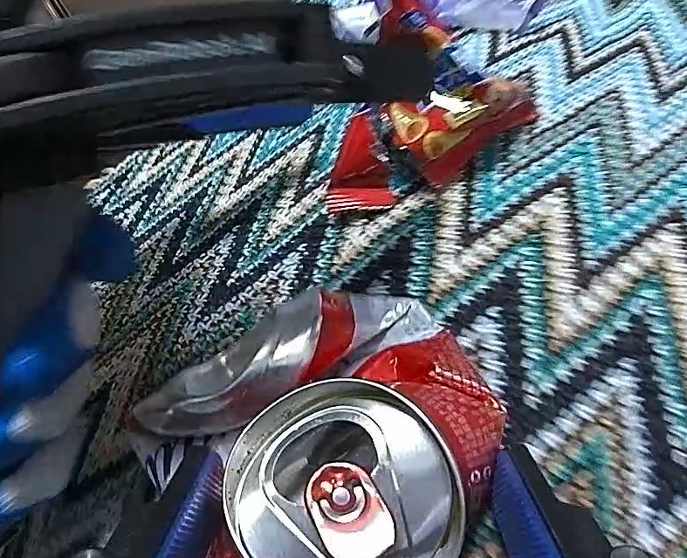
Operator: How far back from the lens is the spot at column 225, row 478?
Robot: About 11 cm
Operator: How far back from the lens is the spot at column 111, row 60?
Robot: About 10 cm
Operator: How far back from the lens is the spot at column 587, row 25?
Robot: About 25 cm
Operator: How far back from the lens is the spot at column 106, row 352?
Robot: About 21 cm
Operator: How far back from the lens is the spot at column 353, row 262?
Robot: About 19 cm
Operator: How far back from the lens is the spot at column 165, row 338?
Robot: About 20 cm
